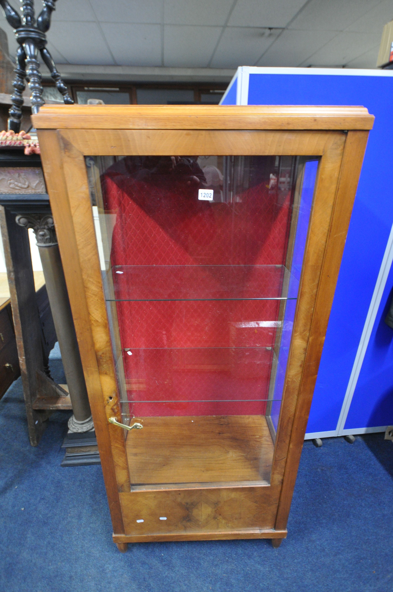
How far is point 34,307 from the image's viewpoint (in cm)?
149

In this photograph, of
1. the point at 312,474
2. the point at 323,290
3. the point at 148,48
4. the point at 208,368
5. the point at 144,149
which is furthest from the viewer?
the point at 148,48

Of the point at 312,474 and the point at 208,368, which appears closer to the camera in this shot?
the point at 208,368

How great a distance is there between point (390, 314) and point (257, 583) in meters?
1.13

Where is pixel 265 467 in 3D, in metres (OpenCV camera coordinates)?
(0.23, 0.58, 1.02)

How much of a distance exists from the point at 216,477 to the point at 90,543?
59 cm

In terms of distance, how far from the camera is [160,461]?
1076 mm

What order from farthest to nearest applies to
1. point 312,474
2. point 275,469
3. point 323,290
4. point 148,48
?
point 148,48 → point 312,474 → point 275,469 → point 323,290

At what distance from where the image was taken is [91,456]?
1.47 meters

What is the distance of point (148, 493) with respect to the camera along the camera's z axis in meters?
1.00

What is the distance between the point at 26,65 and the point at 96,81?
3.64 m

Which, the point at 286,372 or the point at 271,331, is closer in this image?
the point at 286,372

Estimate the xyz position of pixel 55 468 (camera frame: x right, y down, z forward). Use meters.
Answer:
(-0.68, 0.83, 1.44)

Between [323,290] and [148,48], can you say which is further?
[148,48]

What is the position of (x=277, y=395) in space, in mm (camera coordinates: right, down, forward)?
(259, 317, 962)

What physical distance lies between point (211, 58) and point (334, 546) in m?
4.61

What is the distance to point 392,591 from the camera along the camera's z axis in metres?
1.00

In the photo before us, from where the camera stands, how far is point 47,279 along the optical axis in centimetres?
122

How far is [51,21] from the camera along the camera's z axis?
2.89 meters

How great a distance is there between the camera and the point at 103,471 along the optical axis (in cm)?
92

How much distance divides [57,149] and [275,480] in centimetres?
111

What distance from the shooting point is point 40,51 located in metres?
1.09

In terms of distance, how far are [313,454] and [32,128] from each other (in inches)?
79.3
